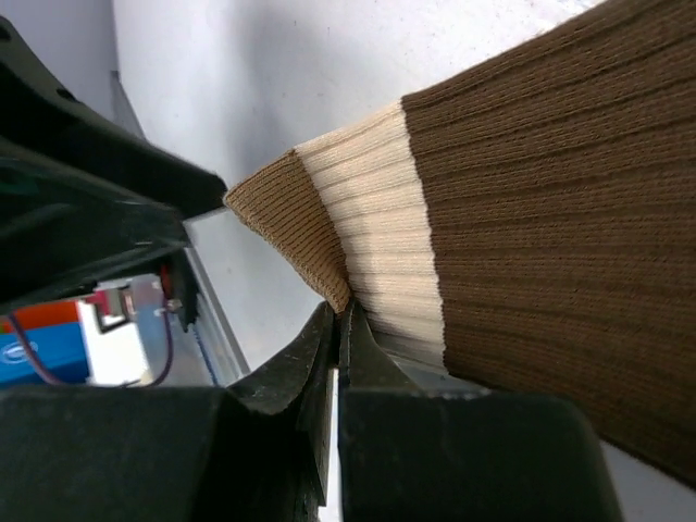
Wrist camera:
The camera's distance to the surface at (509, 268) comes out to 9.7cm.
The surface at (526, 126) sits 8.7cm from the camera.
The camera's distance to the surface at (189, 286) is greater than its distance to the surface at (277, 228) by 25.1cm.
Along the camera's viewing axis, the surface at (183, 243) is 14.6cm out.
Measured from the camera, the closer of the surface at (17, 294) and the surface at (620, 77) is the surface at (620, 77).
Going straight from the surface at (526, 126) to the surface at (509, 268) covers 3.1cm.
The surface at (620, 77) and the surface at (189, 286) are 38.2cm apart.
